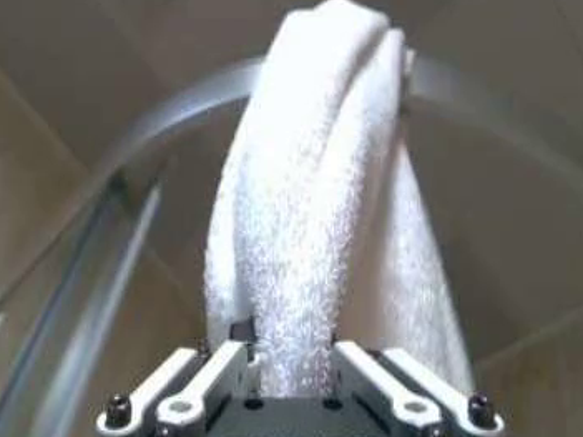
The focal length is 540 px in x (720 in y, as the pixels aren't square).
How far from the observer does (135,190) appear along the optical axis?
2.254 ft

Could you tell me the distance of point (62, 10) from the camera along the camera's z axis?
98.6cm

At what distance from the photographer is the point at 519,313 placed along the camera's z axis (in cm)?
118.2

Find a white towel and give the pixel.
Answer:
[306, 185]

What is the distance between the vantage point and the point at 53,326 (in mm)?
525

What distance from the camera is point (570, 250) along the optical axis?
1.10 m

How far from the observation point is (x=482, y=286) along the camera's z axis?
1.16 m

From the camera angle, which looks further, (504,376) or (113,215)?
(504,376)

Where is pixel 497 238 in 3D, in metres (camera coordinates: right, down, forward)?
(0.402, 0.026, 1.104)

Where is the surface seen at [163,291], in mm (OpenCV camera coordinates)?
(-289, 120, 1214)

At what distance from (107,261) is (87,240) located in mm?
48

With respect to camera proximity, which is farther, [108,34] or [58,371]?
[108,34]

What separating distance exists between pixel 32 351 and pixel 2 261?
0.53 m

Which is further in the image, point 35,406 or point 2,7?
point 2,7

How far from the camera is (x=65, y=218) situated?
2.472 ft

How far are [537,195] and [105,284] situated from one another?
0.82 metres

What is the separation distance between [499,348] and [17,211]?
1.02 metres

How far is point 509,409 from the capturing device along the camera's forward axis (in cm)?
116.5
